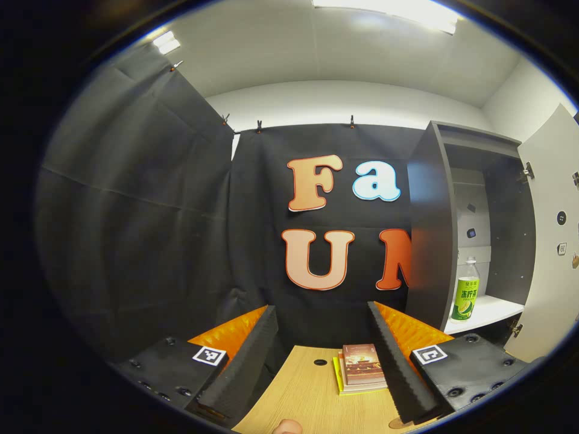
### I want to know how far point (362, 126) is from the camera. Tell me briefly.
About 98.5 cm.

### Which has the lower depth value, point (223, 342) or point (464, 134)? Tell me briefly.
point (223, 342)

### Let me know the depth of point (363, 180). Tell me briefly.
Around 88.1 cm.

### What's the distance to point (335, 105) from the camera position? Tell me briefly.
Estimated at 157.7 cm.

### please estimate depth for point (445, 177)
Tell me briefly.
32.6 cm, roughly.

### How far from the camera would you say point (214, 116) is? Tell me briefly.
Maybe 83.5 cm.

### If you measured straight from point (445, 177) to point (223, 342) with a ruler, what would you get? Tell me briefly.
Approximately 49.9 cm.

